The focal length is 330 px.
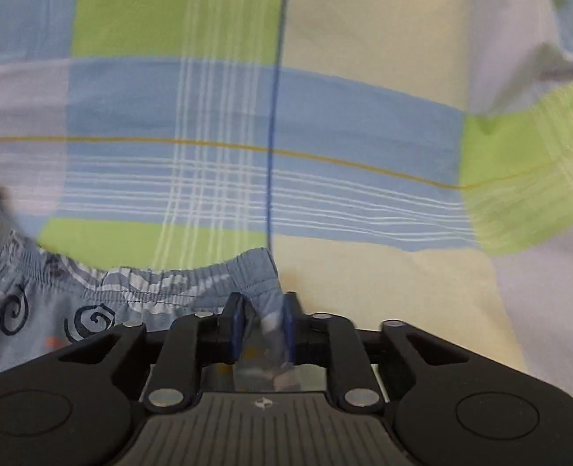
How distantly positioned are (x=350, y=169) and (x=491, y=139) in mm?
145

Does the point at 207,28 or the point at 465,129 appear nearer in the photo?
the point at 207,28

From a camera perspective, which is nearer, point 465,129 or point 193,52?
point 193,52

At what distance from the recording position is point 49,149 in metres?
0.227

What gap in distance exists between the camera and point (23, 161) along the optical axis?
0.730 ft

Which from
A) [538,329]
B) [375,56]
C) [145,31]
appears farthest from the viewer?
[375,56]

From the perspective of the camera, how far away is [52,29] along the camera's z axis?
18.4cm

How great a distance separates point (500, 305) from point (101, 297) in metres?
0.250

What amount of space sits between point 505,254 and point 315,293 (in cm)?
15.9

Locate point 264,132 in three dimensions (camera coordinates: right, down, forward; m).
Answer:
(-0.017, -0.081, 0.258)

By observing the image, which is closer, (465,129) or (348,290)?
(348,290)

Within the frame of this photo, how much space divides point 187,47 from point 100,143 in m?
0.107

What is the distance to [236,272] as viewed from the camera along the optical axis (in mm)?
155

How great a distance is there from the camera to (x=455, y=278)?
213 millimetres

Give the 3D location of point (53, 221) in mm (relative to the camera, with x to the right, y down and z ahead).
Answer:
(-180, -9, 211)

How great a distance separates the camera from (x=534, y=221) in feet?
0.691

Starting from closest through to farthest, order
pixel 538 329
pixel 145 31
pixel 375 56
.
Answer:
pixel 538 329 → pixel 145 31 → pixel 375 56

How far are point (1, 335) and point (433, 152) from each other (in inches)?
13.23

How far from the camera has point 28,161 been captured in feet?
0.734

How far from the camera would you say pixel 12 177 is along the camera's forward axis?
221mm

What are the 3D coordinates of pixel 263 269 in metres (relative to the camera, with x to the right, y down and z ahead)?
(-0.011, 0.017, 0.151)

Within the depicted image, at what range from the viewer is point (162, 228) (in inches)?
8.77

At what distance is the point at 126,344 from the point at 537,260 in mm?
263
